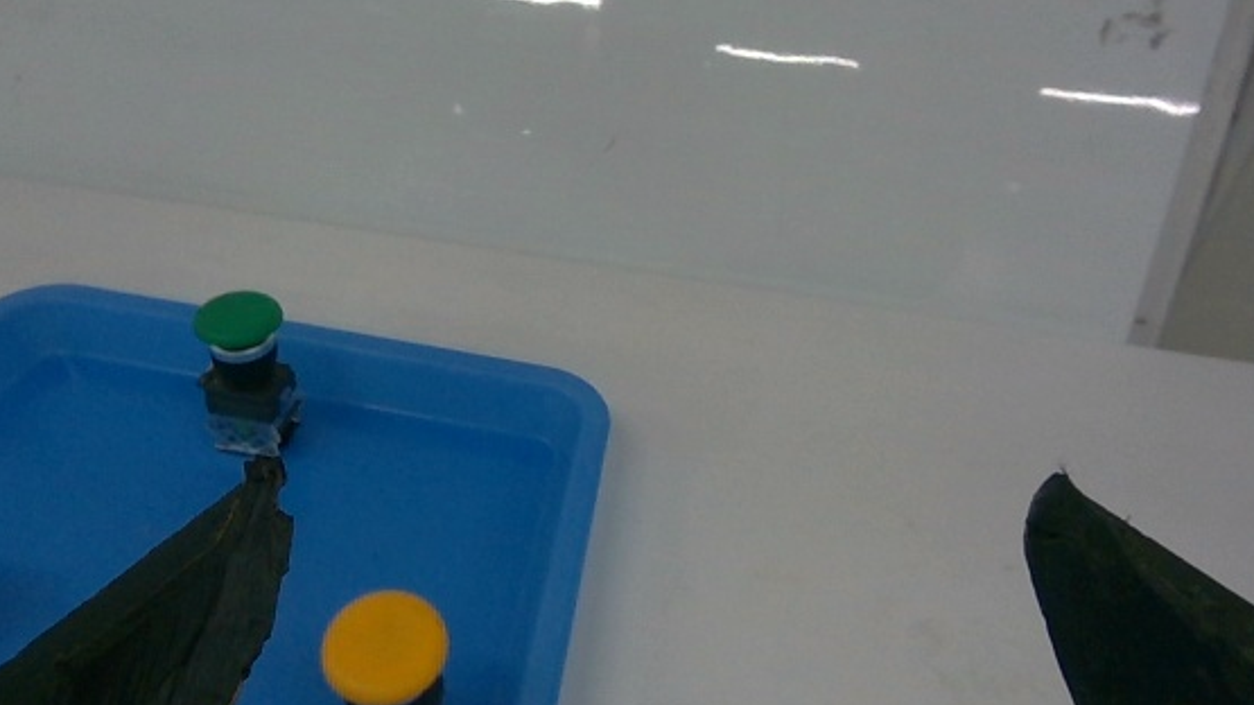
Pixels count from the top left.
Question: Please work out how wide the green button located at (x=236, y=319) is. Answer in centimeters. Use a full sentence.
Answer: For the green button located at (x=236, y=319), the width is 3.7 centimeters.

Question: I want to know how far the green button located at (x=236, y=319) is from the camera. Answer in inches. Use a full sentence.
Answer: The green button located at (x=236, y=319) appears at a camera distance of 15.7 inches.

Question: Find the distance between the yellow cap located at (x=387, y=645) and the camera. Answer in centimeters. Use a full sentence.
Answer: The depth of the yellow cap located at (x=387, y=645) is 27.7 centimeters.

